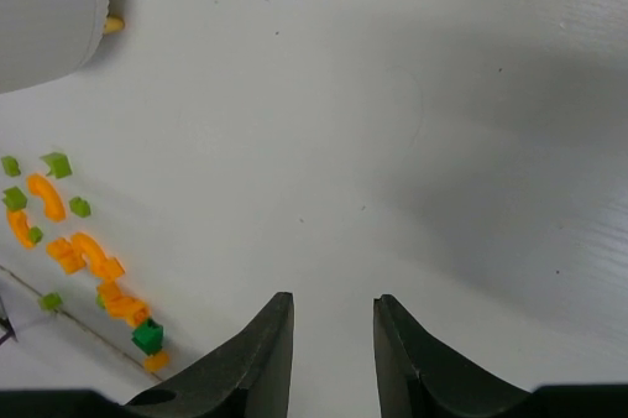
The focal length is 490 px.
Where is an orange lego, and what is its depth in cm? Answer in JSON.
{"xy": [40, 187], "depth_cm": 39.8}
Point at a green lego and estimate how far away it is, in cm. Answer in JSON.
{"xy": [150, 335], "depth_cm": 39.8}
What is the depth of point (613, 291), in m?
0.188
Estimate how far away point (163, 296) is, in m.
0.379
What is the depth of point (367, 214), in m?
0.236
